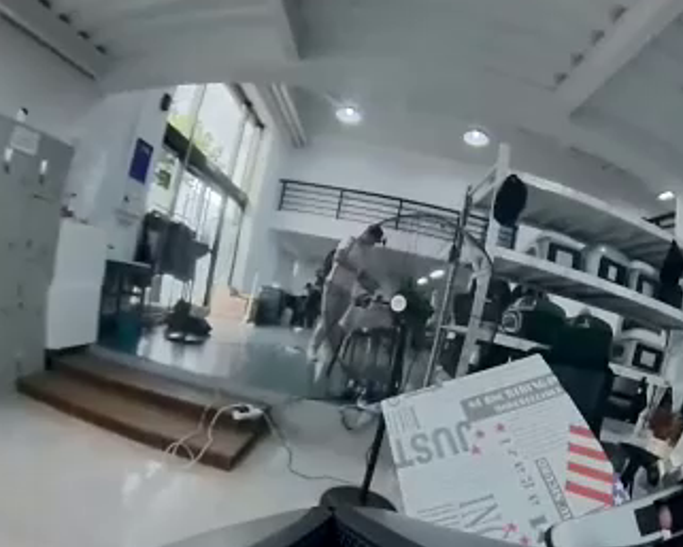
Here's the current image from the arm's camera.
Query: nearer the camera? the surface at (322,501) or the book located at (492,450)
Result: the book located at (492,450)
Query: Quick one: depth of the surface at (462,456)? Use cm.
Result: 23cm
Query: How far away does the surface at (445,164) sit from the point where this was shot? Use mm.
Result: 7151mm
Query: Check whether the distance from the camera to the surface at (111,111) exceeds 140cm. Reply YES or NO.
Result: YES
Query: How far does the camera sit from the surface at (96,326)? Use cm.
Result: 249cm
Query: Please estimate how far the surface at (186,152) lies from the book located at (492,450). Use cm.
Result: 549cm
